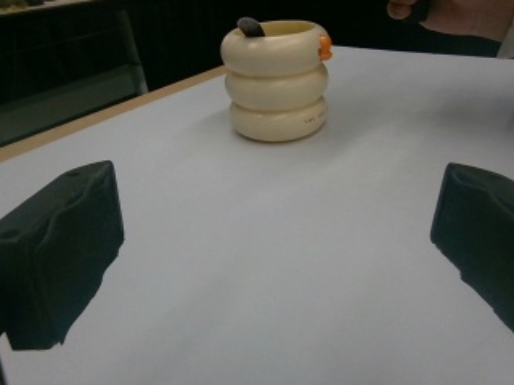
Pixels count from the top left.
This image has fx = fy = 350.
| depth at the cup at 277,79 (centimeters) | 31.4 |
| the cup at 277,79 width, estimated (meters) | 0.097 |
